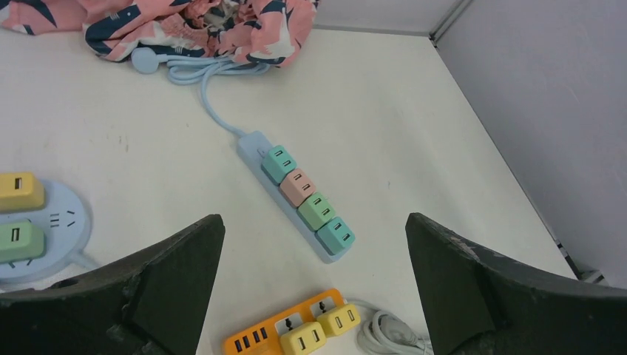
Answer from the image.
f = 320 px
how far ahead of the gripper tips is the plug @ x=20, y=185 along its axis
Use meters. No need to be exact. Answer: Around 0.11 m.
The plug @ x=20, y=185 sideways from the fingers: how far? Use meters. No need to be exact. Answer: 0.29 m to the left.
